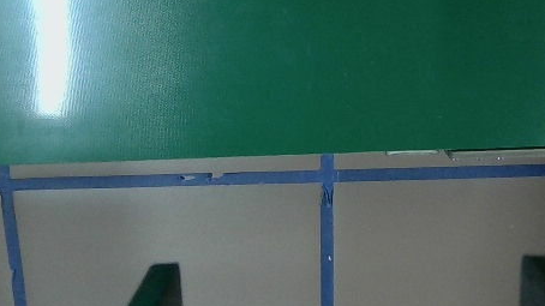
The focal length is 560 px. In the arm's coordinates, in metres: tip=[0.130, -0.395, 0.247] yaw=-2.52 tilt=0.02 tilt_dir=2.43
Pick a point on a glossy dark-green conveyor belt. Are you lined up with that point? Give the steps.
Glossy dark-green conveyor belt: pixel (401, 25)
Where the gripper would land: (324, 124)
Gap right in the image ≈ 0.046 m
Gap up in the image ≈ 0.061 m
Image right, in the arm's axes = (cos(yaw), sin(yaw)) = (cos(-2.52), sin(-2.52)) = (-0.813, -0.582)
Image up, in the arm's axes = (-sin(yaw), cos(yaw)) = (0.582, -0.813)
Move = gap right · image right + gap up · image up = 0.046 · (-0.813, -0.582) + 0.061 · (0.582, -0.813) = (-0.002, -0.076) m
Goal = tip + move = (0.130, -0.395) + (-0.002, -0.076) = (0.128, -0.471) m
Length of the move = √((-0.002)² + (-0.076)²) = 0.076 m
Lined up (within 0.02 m)? 0.076 ≥ 0.02, so no
